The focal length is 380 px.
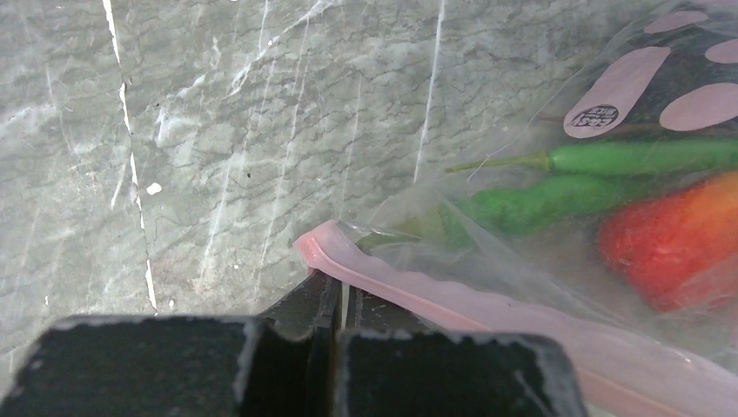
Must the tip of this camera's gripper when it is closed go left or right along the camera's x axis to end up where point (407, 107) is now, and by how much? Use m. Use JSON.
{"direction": "right", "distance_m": 0.030}

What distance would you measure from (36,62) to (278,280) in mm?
177

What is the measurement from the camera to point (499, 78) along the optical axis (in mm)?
232

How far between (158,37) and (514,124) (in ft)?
0.703

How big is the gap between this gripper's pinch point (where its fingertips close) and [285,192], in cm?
7.4

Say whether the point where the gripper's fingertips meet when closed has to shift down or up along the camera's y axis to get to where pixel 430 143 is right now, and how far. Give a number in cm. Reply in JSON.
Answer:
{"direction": "up", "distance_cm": 5.7}

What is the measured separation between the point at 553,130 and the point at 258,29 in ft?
0.612

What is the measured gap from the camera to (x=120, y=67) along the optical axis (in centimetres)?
20.7

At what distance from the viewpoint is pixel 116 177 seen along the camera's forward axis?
0.197 m

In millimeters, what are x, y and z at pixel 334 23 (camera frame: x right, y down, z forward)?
(-20, -114, 226)

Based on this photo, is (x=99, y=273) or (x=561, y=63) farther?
(x=561, y=63)

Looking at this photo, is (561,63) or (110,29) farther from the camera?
(561,63)

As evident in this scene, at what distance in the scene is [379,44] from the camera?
0.744 ft

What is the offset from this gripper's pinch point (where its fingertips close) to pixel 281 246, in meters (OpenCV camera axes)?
(-0.040, 0.002, 0.052)

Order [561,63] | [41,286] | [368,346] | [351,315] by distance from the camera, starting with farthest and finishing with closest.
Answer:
[561,63] → [41,286] → [351,315] → [368,346]

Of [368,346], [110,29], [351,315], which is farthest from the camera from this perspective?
[110,29]

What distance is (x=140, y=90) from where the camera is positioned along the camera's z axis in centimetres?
20.6

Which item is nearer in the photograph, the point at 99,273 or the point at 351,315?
the point at 351,315

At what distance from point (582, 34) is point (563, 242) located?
14.1 cm

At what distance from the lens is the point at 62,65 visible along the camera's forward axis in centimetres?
20.3

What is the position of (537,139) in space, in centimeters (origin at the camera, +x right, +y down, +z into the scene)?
(10.3, -4.3, 22.7)

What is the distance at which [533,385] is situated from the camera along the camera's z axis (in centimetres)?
3.1

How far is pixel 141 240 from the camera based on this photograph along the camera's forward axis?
0.634ft

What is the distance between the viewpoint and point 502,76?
0.764 feet

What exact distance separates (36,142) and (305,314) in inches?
8.12

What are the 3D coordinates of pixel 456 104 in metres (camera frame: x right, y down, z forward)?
(0.053, -0.064, 0.226)

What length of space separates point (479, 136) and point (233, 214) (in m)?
0.148
